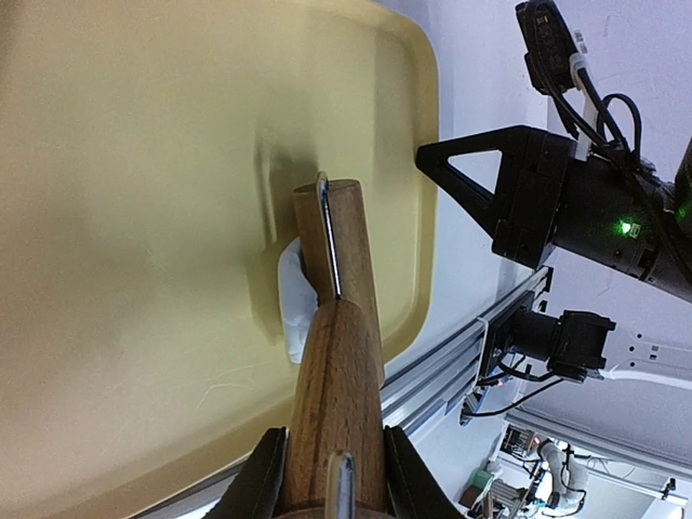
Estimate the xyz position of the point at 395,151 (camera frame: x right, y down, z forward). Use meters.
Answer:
(0.035, -0.060, 0.214)

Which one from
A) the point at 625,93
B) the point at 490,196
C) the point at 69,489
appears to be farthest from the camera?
the point at 625,93

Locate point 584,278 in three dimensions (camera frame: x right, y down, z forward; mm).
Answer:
(437, 45, 550)

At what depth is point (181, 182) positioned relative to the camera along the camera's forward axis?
126mm

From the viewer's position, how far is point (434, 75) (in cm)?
21.8

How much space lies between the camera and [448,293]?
31.5 centimetres

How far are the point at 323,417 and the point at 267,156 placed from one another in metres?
0.109

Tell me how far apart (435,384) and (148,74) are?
1.051 ft

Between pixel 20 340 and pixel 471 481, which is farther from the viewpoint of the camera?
pixel 471 481

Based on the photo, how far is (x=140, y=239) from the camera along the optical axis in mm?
119

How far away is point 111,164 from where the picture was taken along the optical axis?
4.16 inches

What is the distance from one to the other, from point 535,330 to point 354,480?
453 mm

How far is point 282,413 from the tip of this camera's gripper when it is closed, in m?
0.106

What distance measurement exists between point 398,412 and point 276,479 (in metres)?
0.229

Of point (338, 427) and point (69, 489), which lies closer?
point (338, 427)

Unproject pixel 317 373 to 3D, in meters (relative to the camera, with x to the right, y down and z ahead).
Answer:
(-0.005, 0.034, 0.099)

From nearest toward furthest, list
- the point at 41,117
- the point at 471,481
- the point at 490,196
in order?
the point at 41,117, the point at 490,196, the point at 471,481

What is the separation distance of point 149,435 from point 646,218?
25.2 centimetres

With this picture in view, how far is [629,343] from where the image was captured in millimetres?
331

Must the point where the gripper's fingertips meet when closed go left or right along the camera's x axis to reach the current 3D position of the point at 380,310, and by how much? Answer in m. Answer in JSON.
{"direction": "right", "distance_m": 0.028}

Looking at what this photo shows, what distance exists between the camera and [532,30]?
0.495 ft

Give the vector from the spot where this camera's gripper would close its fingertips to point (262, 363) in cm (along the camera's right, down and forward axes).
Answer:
(-3.7, 0.3, 7.9)

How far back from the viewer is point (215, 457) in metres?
0.160

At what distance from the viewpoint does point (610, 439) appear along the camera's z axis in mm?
524

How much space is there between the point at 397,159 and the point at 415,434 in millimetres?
239

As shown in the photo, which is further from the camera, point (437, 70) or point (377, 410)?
point (437, 70)

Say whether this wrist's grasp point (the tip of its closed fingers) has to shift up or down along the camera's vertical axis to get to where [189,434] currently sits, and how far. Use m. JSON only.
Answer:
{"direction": "down", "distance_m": 0.032}
